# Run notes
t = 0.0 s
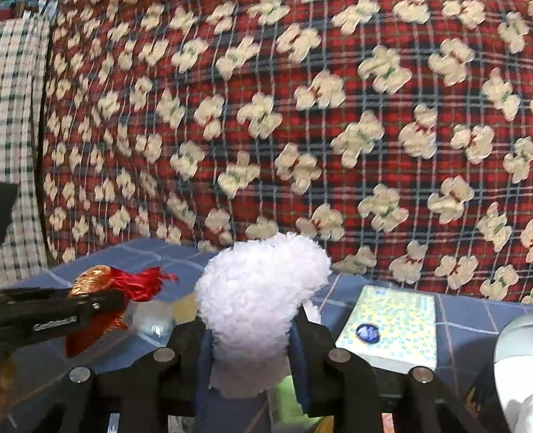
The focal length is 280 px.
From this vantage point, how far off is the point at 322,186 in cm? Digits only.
43.0
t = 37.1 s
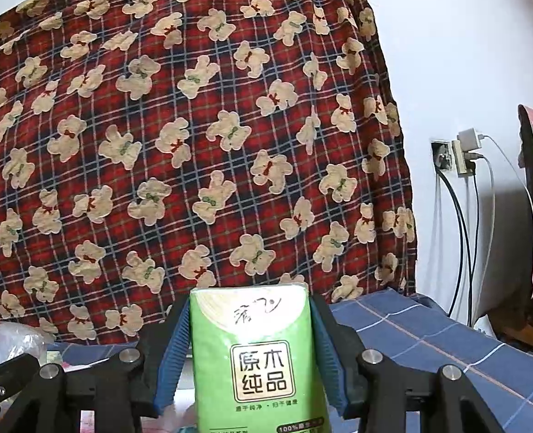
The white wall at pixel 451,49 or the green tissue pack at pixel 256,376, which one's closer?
green tissue pack
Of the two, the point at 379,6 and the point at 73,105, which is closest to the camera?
point at 73,105
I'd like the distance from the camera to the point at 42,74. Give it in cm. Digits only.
35.8
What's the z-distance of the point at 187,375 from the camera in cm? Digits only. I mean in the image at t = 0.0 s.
6.9
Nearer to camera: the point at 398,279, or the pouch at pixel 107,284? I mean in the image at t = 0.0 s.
pouch at pixel 107,284
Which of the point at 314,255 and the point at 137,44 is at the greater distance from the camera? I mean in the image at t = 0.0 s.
point at 137,44
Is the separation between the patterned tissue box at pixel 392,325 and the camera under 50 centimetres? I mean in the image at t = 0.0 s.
Yep.
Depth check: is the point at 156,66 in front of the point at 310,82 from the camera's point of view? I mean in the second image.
Yep.
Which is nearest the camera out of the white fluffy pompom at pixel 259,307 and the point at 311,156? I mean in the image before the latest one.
white fluffy pompom at pixel 259,307
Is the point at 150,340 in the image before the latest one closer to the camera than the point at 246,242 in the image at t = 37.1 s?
Yep.
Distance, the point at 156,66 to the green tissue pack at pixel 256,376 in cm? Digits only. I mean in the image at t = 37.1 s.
47.7
